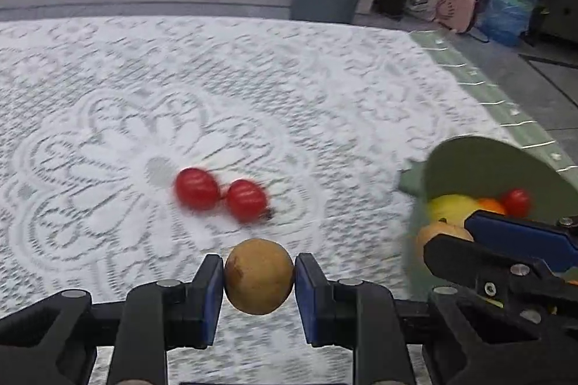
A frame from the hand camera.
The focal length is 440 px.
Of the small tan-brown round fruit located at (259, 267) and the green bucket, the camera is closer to the small tan-brown round fruit.
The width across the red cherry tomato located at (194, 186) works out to 3.2 cm.
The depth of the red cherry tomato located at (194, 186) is 30.8 cm.
